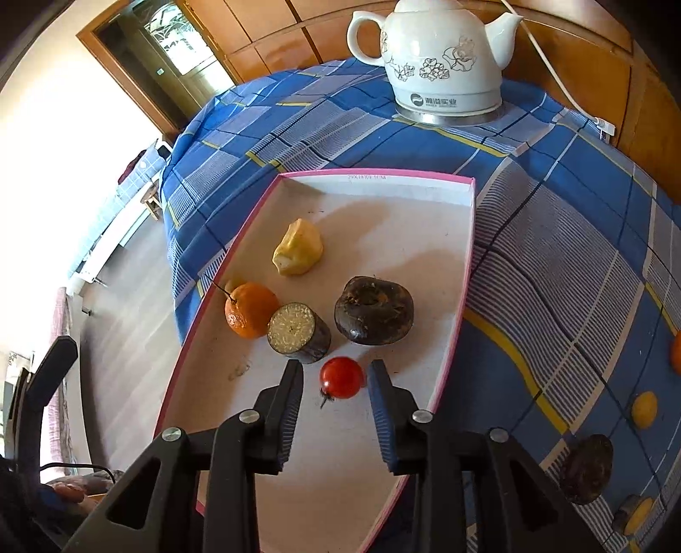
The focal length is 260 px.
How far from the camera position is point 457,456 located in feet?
0.194

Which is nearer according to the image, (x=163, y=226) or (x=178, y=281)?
(x=178, y=281)

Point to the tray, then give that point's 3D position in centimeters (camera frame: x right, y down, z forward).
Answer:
(375, 177), at (3.3, -10.0, 20.0)

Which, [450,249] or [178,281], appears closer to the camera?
[450,249]

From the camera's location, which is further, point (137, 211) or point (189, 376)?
point (137, 211)

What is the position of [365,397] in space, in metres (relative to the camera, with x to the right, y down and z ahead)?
(0.019, 0.062, 0.153)

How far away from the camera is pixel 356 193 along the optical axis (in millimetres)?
227

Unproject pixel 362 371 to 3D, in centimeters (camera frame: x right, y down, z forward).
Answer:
(1.6, 4.3, 14.9)

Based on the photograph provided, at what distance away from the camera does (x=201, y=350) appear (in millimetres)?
204

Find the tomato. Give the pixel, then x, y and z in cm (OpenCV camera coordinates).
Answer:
(343, 377), at (0.5, 4.5, 14.2)

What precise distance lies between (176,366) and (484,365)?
0.223 m

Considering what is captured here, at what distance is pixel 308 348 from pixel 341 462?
0.077m

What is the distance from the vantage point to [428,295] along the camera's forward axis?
0.166m

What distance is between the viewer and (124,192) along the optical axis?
4.617 ft

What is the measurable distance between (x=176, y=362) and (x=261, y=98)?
67.6 cm

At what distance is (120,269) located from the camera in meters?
1.643

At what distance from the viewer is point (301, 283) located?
20.7cm

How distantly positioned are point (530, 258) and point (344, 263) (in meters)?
0.141

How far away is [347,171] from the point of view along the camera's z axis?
206 mm
